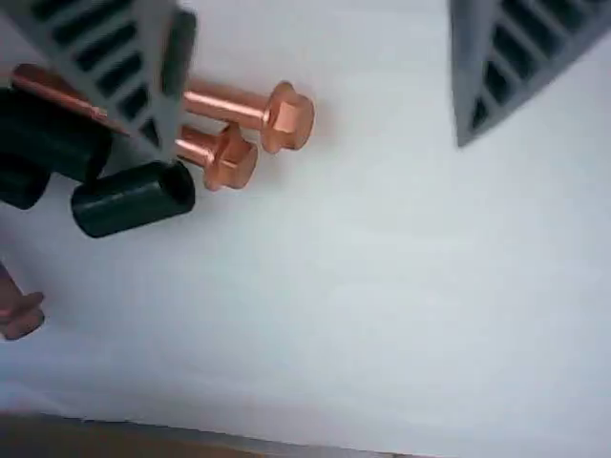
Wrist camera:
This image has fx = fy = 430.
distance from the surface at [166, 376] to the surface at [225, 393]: 1 inch
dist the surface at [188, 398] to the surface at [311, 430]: 2 inches
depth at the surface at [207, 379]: 8 inches
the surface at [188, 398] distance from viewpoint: 8 inches
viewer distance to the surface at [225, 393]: 8 inches
